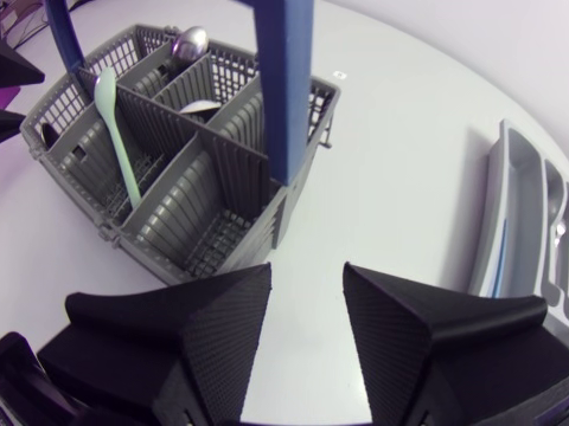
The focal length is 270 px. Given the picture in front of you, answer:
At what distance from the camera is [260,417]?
0.574ft

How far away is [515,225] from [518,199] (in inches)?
1.86

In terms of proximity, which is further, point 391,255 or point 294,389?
point 391,255

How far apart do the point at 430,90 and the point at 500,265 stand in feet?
0.943

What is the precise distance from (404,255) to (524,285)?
155mm

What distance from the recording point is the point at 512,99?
1.329ft

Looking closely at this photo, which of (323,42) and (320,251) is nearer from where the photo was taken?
(320,251)

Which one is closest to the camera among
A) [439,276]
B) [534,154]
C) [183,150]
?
[183,150]

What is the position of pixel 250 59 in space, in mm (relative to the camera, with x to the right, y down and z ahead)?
(-27, -113, 176)

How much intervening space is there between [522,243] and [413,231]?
16.3 cm

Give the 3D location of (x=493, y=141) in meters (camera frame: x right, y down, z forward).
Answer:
(0.333, -0.112, 0.325)

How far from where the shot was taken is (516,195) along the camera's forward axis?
0.281 meters

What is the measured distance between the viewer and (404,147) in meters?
0.296

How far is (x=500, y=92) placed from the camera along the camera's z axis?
395mm

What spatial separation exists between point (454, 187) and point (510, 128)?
0.136 meters

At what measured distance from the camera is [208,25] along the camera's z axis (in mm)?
376

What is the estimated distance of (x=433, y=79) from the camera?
0.366m

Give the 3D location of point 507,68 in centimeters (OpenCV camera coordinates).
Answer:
(46.8, -30.7, 36.0)

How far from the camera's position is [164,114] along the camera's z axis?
0.507ft

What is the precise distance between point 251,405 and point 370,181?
243 mm

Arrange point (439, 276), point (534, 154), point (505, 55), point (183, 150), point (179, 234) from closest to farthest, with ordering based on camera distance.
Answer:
point (183, 150) → point (179, 234) → point (439, 276) → point (534, 154) → point (505, 55)

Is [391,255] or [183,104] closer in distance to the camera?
[183,104]

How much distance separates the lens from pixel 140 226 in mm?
138
